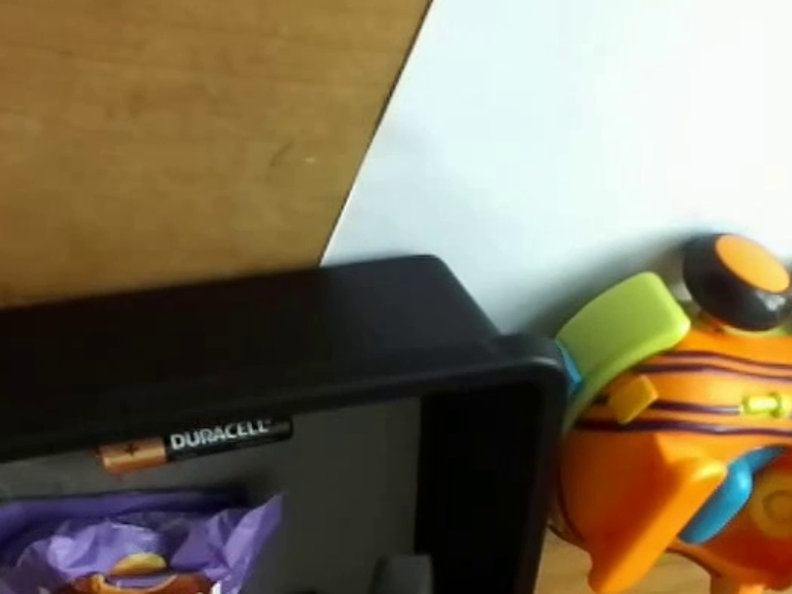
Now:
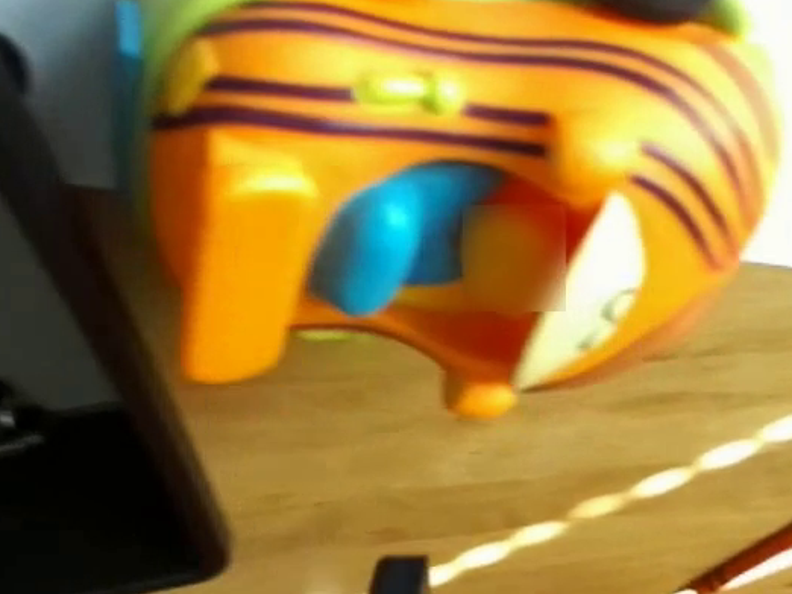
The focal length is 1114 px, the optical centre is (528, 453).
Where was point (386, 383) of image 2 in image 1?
[566, 580]
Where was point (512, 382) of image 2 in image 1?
[784, 583]
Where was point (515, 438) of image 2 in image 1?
out of view
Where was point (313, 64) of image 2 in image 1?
[716, 391]
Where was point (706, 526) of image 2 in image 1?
out of view
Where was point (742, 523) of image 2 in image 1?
out of view
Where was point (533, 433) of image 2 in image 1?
out of view
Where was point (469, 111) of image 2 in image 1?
out of view
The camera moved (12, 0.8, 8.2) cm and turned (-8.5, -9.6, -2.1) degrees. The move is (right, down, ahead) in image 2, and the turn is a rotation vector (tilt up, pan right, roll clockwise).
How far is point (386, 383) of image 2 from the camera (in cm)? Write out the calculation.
Match in image 1: (566, 580)
Lens distortion: small
Without the rotation = (566, 580) rotated by (8.5, 9.6, 2.1) degrees = (753, 419)
Shift in x = 753 - 386 = 367 px
Pixels from centre = 753 - 528 = 225 px
Depth = (focal length * move right - pixels from centre * move ahead) / shift = (1114 * 12 - 225 * 8.2) / 367 = (13368 - 1845) / 367 = 11523 / 367 = 31.4 cm
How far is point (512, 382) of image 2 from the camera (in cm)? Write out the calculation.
Match in image 1: (784, 583)
Lens distortion: small
Without the rotation = (784, 583) rotated by (8.5, 9.6, 2.1) degrees = (986, 433)
Shift in x = 986 - 512 = 474 px
Pixels from centre = 986 - 528 = 458 px
Depth = (focal length * move right - pixels from centre * move ahead) / shift = (1114 * 12 - 458 * 8.2) / 474 = (13368 - 3755.6) / 474 = 9612.4 / 474 = 20.3 cm
